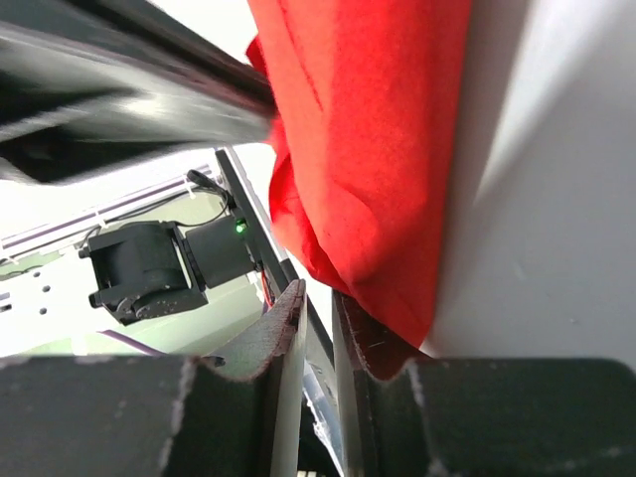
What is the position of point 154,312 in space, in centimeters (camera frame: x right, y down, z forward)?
(-15.2, 6.4, 34.9)

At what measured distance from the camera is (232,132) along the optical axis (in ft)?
0.393

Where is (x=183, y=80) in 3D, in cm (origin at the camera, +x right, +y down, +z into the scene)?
(-3.7, -4.3, 10.2)

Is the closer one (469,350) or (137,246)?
(469,350)

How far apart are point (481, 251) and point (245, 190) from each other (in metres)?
0.322

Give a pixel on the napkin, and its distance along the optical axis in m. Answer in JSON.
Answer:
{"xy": [379, 149], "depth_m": 0.075}

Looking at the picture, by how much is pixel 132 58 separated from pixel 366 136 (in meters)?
0.065

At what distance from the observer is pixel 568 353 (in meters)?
0.064

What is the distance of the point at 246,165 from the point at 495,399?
0.310m

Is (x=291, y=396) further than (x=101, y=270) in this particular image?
No

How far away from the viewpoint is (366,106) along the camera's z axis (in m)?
0.070

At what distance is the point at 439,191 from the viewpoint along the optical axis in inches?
3.13

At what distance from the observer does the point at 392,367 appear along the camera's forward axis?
70 millimetres

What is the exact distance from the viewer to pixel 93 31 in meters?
0.093

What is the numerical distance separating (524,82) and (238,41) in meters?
0.185

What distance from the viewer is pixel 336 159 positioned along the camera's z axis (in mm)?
80

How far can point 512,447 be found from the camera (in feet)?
0.097

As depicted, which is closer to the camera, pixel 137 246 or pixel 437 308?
pixel 437 308
